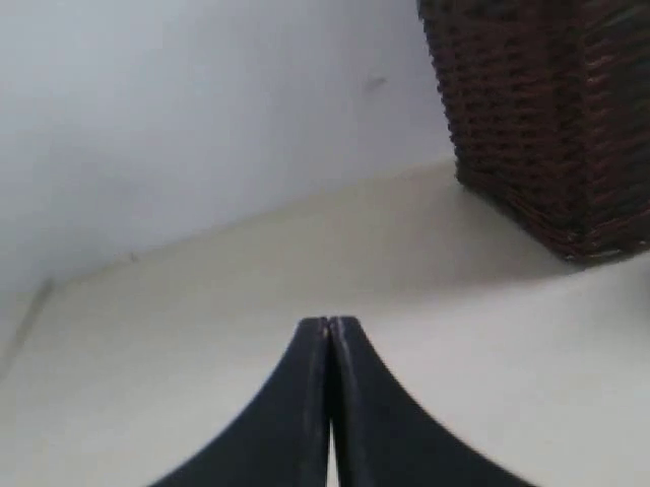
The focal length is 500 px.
<question>Of the two, the pale wall at (204, 101) and the dark wicker basket at (548, 122), which is closest to the camera?</question>
<answer>dark wicker basket</answer>
<question>camera to the spot at pixel (620, 371) distance pls
Report lengths in m.</question>
<answer>0.320</answer>
<question>What's the distance from my viewpoint to the spot at pixel (646, 55) (m)?</question>
<answer>0.349</answer>
<question>Could you estimate how much farther the spot at pixel (116, 19) is from the camera than the spot at pixel (393, 400) (m)?</question>
<answer>0.502</answer>
